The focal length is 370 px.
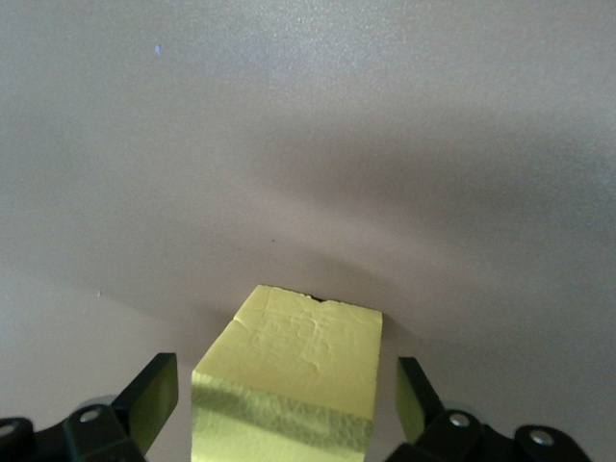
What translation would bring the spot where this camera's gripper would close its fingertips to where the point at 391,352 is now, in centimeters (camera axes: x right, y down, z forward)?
(4.8, -0.7, 1.0)

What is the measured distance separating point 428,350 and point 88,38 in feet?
0.652

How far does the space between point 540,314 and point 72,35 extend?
22.5 centimetres

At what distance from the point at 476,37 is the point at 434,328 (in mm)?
116

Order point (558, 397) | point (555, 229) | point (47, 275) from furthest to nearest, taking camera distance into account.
point (47, 275) > point (558, 397) > point (555, 229)

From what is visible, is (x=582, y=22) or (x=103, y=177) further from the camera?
(x=103, y=177)

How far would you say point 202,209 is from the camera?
169 millimetres

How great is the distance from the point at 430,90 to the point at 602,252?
0.292 ft

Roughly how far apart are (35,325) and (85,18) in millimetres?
172

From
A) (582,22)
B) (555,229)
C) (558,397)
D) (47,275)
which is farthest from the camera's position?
(47,275)

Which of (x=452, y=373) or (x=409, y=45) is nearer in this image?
(x=409, y=45)

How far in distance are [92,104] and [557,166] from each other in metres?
0.190

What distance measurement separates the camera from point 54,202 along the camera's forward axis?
0.185 meters

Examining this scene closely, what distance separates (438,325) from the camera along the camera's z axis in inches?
6.46

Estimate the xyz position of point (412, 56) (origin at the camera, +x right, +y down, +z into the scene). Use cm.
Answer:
(3.6, -6.3, 13.1)

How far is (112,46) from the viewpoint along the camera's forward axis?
5.97 inches

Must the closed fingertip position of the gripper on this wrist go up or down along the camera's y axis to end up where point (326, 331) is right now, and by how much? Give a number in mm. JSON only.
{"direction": "up", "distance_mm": 24}

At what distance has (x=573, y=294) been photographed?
5.79 inches

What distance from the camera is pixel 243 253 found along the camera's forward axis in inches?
6.79

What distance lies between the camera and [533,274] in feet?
0.485

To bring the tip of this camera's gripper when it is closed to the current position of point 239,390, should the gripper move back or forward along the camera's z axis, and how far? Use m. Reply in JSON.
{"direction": "back", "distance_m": 0.046}

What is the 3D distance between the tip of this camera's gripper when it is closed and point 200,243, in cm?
7.3

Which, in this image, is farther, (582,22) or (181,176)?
(181,176)

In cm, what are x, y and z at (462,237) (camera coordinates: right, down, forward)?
(6.0, 0.1, 14.9)

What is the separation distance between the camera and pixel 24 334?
0.730 feet

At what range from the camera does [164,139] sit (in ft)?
0.528

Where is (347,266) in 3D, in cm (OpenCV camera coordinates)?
(1.6, 1.4, 16.4)
